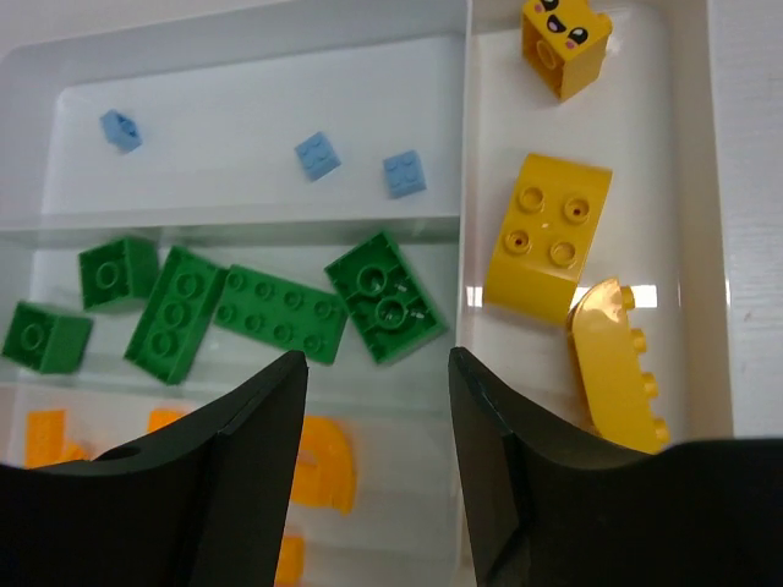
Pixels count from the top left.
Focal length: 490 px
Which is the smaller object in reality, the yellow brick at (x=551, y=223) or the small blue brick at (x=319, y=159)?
small blue brick

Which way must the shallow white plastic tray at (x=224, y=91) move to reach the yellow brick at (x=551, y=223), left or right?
right

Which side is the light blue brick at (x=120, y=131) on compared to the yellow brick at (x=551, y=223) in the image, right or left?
left

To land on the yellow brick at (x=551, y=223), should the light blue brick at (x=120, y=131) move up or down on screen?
down

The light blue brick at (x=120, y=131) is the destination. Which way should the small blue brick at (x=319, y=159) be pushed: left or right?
left

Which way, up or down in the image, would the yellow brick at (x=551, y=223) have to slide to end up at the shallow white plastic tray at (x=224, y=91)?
up

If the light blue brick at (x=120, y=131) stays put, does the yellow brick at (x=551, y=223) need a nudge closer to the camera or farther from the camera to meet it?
farther

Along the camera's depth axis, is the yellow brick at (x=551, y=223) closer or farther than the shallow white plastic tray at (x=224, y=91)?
closer

